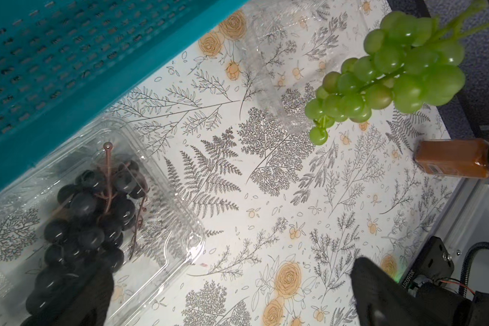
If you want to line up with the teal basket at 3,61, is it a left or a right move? left
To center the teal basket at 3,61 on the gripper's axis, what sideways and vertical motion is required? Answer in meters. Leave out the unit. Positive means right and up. [-0.193, 0.041]
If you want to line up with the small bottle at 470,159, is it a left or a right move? right
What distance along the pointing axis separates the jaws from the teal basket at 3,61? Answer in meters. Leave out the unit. 0.152
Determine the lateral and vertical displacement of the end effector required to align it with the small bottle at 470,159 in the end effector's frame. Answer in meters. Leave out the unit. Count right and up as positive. [0.340, -0.103]
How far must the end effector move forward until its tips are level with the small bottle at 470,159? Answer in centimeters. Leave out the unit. 22.9
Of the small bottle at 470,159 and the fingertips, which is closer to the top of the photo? the small bottle at 470,159
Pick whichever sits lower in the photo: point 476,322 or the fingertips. point 476,322
